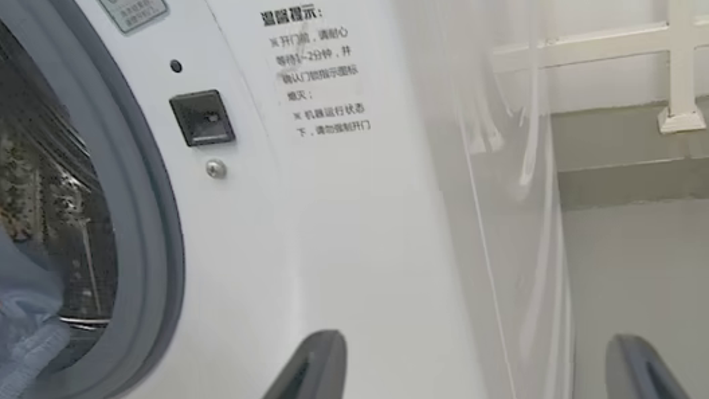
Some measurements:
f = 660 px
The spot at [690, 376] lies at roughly 653 mm from the camera.
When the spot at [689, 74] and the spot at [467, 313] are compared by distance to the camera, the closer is the spot at [467, 313].
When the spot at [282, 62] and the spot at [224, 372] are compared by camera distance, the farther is the spot at [224, 372].
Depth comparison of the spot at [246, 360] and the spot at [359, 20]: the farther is the spot at [246, 360].
